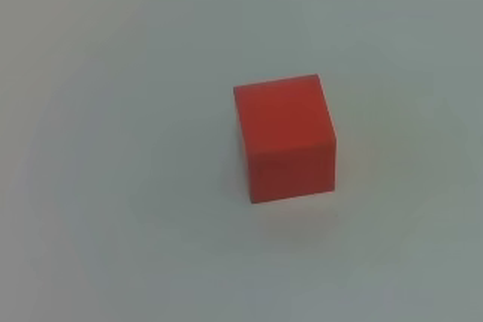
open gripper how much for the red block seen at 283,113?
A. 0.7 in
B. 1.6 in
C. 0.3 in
B
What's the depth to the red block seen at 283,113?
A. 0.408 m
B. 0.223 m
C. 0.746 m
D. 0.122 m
A
